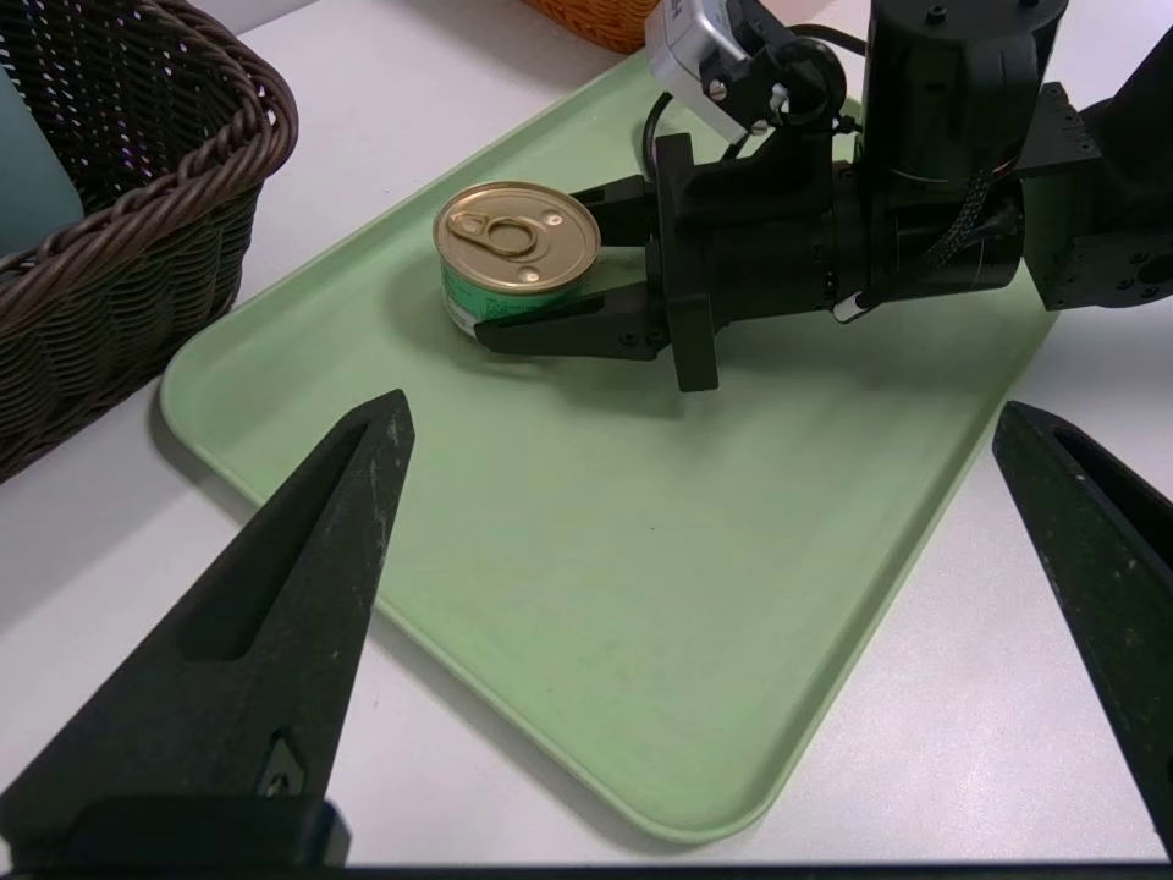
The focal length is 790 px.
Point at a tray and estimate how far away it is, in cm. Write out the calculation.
Location: (659, 539)
Opposite edges: (325, 254), (895, 589)
Span in the image = √((895 − 325)² + (589 − 254)²) = 661 px
True span ≈ 27.3 cm
Distance = focal length × true span / span in the image = 790 × 27.3 / 661 = 32.6 cm
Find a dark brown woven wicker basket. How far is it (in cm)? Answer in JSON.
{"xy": [175, 185], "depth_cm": 23.0}
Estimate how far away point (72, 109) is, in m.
0.32
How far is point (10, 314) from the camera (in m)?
0.20
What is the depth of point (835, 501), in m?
0.32
